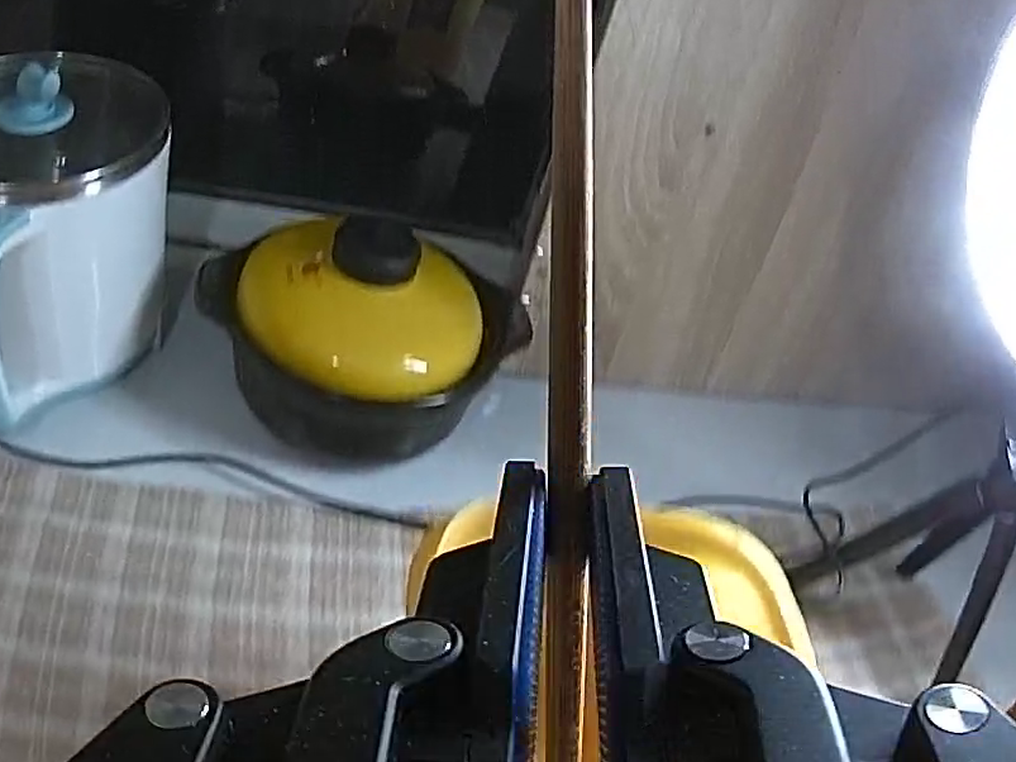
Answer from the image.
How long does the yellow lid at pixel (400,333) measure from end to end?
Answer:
My estimate is 14.1 centimetres.
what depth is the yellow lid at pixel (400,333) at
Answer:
It's 40.6 centimetres away.
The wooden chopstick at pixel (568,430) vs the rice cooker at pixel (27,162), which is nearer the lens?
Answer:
The wooden chopstick, by the look of it.
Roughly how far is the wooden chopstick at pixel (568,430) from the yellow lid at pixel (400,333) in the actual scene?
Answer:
Roughly 30.5 centimetres.
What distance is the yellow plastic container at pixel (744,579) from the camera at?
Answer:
Around 29.3 centimetres.
